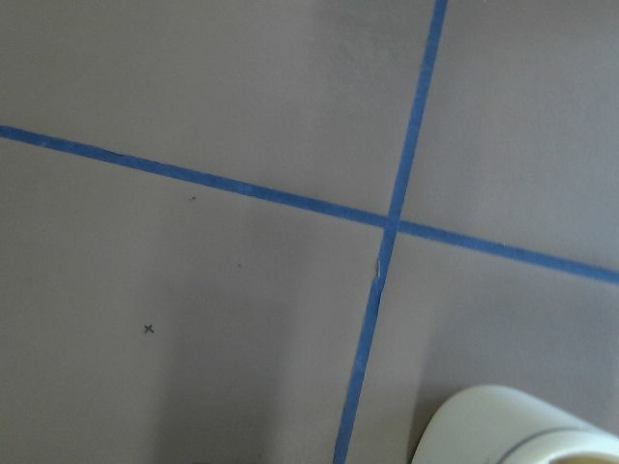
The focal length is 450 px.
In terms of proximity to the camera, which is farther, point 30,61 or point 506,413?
point 30,61

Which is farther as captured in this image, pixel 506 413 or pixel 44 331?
pixel 44 331

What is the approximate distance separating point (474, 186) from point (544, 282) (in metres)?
0.094

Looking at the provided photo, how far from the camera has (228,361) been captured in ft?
1.150

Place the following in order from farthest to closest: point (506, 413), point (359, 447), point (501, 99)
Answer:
point (501, 99)
point (359, 447)
point (506, 413)

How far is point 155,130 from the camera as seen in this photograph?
1.202 ft

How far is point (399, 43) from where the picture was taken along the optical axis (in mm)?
371

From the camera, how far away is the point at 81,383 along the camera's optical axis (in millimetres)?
350

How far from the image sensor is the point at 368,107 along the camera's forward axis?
14.44 inches

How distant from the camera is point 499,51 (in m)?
0.371

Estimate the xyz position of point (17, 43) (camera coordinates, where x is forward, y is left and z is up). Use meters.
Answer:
(0.373, 0.246, 0.157)

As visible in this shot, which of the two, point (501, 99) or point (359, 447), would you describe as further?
point (501, 99)

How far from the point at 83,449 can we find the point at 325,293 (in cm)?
22.3

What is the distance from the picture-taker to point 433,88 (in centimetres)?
36.8

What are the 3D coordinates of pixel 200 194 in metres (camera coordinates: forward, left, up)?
(0.362, 0.089, 0.029)

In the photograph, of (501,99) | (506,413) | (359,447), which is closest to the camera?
(506,413)

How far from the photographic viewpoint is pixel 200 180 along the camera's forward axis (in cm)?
36.2

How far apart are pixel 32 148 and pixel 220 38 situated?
0.179 m

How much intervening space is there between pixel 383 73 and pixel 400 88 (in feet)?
0.062

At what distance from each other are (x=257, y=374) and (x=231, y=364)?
2.2 centimetres

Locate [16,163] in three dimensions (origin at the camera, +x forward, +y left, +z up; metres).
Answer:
(0.365, 0.240, 0.055)

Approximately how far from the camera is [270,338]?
0.352 metres

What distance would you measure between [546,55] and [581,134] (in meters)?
0.072
